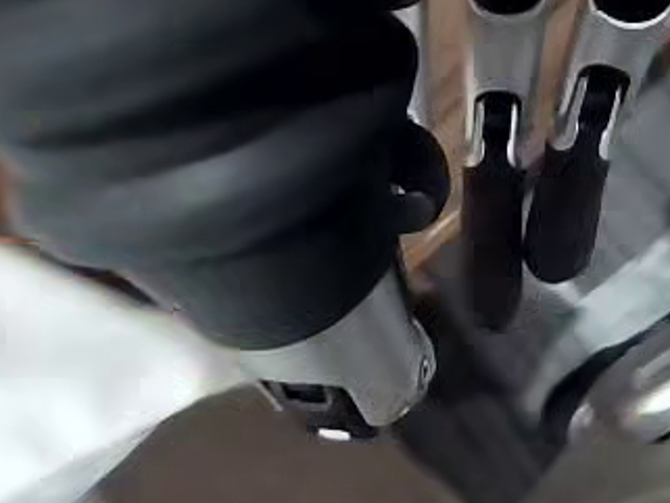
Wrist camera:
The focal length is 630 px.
Question: Could you estimate how far the spot at pixel (x=408, y=389) is from the camera (centimeters)? A rough figure will do. Answer in a sentence.
Answer: The spot at pixel (x=408, y=389) sits 10 centimeters from the camera.

Question: How far does the spot at pixel (x=234, y=324) lie from the point of view of this shot (centimeters)? A rough figure will do. Answer in a sentence.
Answer: The image puts the spot at pixel (x=234, y=324) at a depth of 7 centimeters.

Question: Estimate how far from the lens the spot at pixel (x=86, y=165) is. (Unit: centimeters) A rough figure will do. Answer in a sentence.
Answer: Measured from the camera, the spot at pixel (x=86, y=165) is 6 centimeters away.

Question: Quick one: depth of the spot at pixel (x=224, y=38) (centimeters)? A rough figure will do. Answer in a sentence.
Answer: In this image, the depth of the spot at pixel (x=224, y=38) is roughly 5 centimeters.

Question: Taking the spot at pixel (x=268, y=232) as the reference, how far behind it is the spot at pixel (x=510, y=266) in depth (centimeters)? A rough figure will do. Answer in a sentence.
Answer: The depth of the spot at pixel (x=510, y=266) exceeds that of the spot at pixel (x=268, y=232) by 8 centimeters.

Question: Camera-to-spot at pixel (x=222, y=264) range (centimeters)? A rough figure will do. Answer in a sentence.
Answer: The image puts the spot at pixel (x=222, y=264) at a depth of 7 centimeters.

Question: What's the spatial distance between the spot at pixel (x=408, y=389) and the spot at pixel (x=224, y=38) (centimeters)? A rough figure will do. Reply in plain English.
Answer: Straight-line distance, the spot at pixel (x=408, y=389) to the spot at pixel (x=224, y=38): 7 centimeters.

